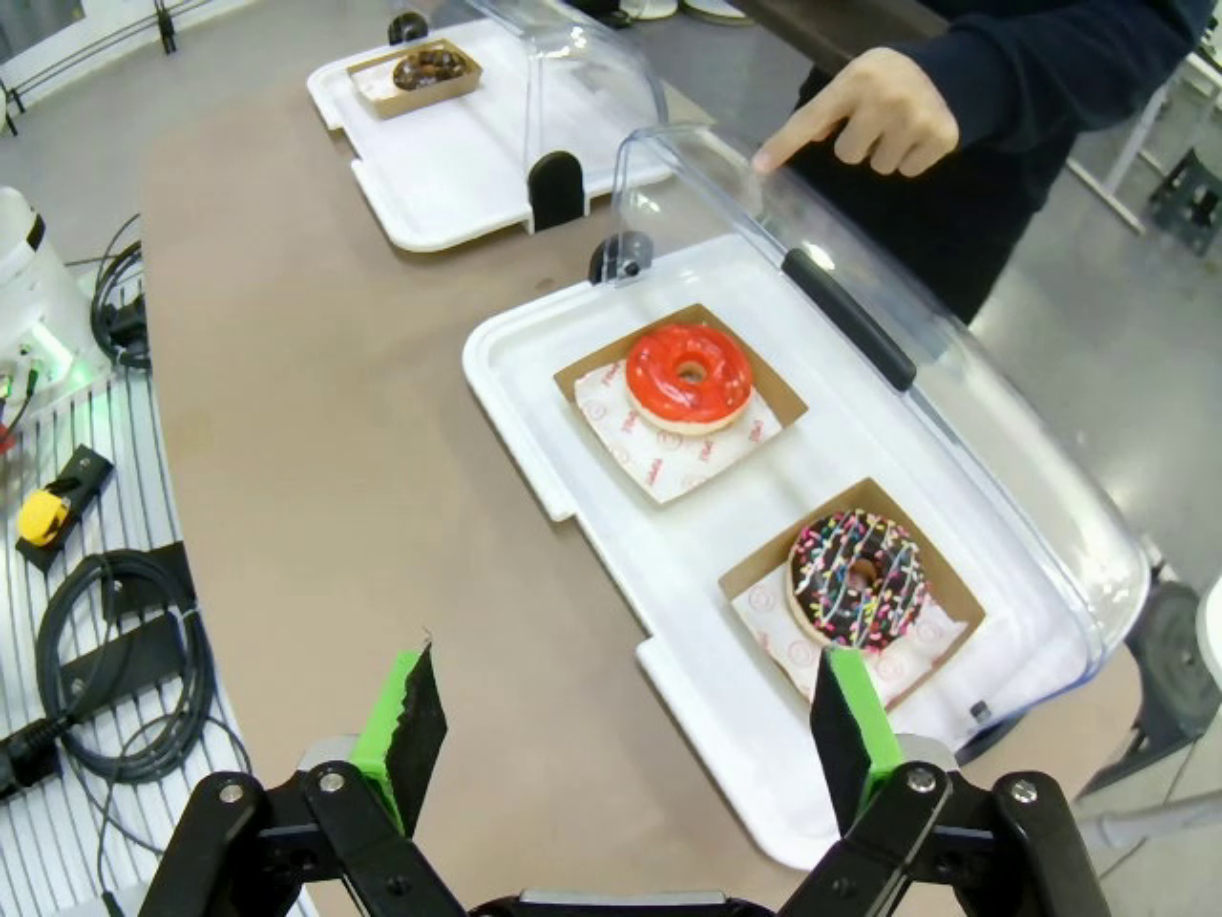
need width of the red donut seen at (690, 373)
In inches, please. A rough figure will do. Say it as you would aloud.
Four inches
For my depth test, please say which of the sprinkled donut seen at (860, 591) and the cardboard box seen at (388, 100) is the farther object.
The cardboard box
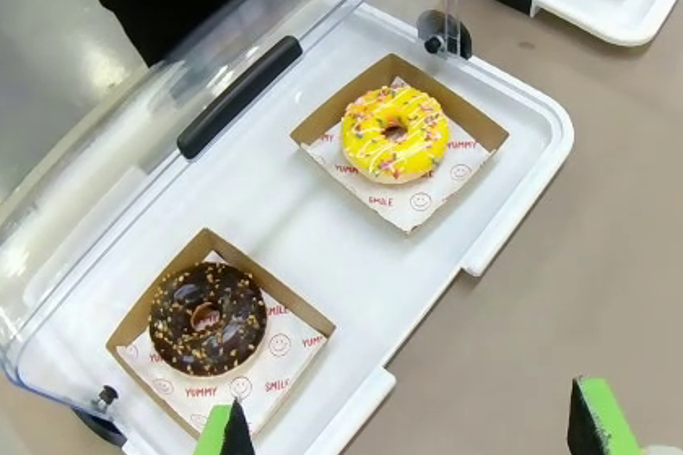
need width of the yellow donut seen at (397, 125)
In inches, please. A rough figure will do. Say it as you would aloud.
Four inches
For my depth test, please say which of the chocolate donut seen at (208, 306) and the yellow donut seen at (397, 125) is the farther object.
The yellow donut
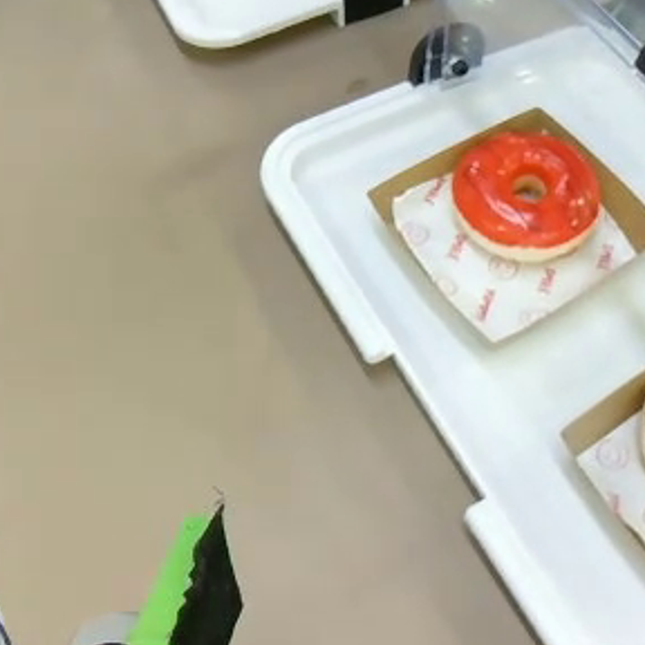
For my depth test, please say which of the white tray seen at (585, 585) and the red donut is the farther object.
The red donut
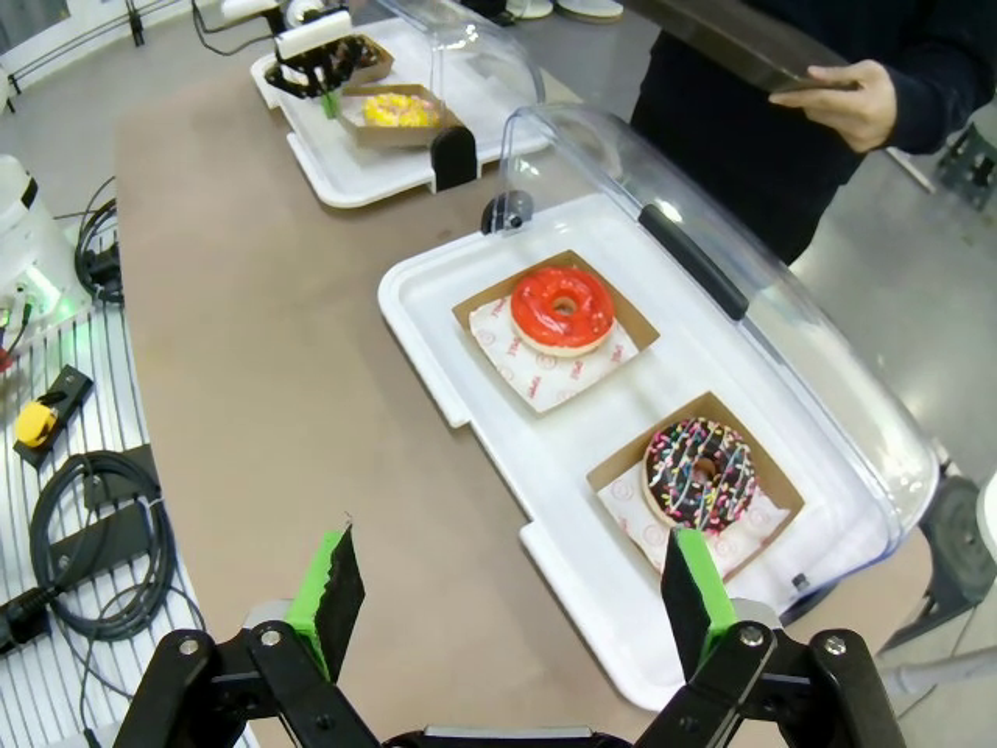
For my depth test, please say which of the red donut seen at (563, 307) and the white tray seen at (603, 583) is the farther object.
The red donut
